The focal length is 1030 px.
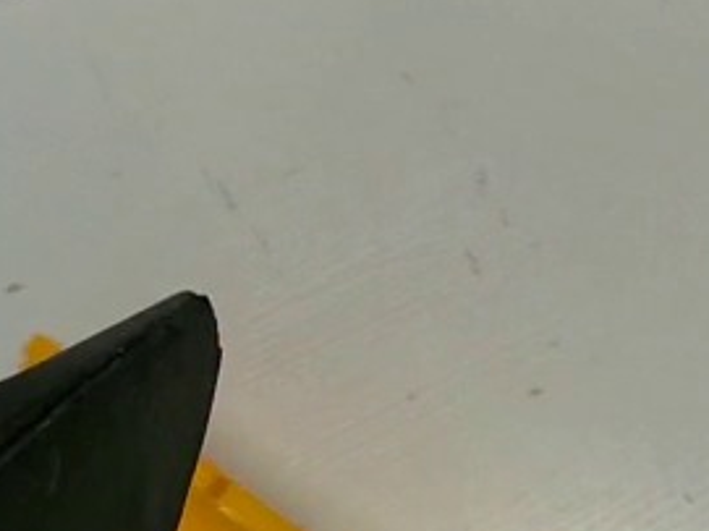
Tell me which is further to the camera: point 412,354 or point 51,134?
point 51,134

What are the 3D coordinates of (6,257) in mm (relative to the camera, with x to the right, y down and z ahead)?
(-169, -5, 541)

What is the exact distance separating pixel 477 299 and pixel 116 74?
0.261m

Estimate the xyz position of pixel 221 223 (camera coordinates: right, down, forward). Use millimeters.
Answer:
(-62, -21, 508)

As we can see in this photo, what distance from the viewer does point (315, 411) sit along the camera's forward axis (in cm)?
43.9

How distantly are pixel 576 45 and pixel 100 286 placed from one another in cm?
25.6

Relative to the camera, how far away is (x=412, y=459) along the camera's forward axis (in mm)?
414

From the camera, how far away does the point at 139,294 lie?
1.645 ft

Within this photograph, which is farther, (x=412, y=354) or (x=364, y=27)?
(x=364, y=27)

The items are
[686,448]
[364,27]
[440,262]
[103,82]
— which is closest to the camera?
[686,448]

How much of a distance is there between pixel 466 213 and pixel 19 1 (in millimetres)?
337

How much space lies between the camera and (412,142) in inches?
19.44

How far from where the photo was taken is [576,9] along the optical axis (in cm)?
50.2

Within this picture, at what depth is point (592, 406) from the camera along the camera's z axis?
39.7 centimetres

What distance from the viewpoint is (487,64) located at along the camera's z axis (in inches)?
19.81

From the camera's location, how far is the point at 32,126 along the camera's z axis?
0.584m

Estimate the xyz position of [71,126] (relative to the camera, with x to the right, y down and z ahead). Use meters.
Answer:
(-0.148, -0.075, 0.575)

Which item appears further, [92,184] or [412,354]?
[92,184]

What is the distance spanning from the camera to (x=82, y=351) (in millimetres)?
124

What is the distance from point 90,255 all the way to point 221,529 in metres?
0.216

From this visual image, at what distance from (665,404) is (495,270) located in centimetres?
9.6

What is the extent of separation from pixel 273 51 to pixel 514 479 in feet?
0.903

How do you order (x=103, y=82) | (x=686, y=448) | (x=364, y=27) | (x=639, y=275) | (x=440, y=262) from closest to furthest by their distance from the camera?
(x=686, y=448) < (x=639, y=275) < (x=440, y=262) < (x=364, y=27) < (x=103, y=82)
